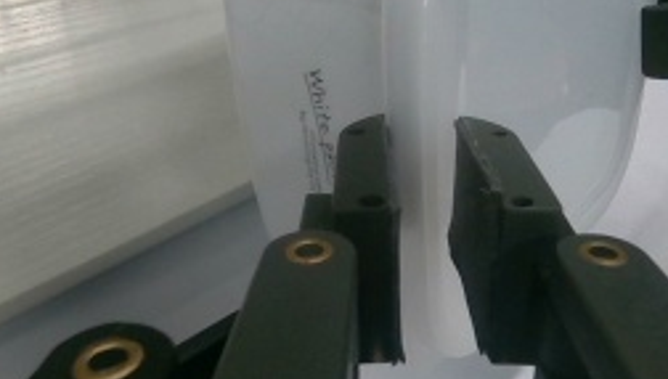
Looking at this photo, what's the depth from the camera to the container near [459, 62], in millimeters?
Somewhere near 115 millimeters.

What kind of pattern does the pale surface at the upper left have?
It has a faint streaky pattern that looks like wood grain.

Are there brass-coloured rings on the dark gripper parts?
Yes, there are brass-coloured rings on the gripper parts.

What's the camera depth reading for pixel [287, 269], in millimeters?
It's 72 millimeters away.

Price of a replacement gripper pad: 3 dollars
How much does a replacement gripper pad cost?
A replacement gripper pad costs 3 dollars.

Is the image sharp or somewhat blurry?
Somewhat blurry.

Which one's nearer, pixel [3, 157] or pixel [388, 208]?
That's pixel [388, 208].

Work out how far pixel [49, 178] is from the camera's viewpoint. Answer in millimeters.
Estimated at 212 millimeters.

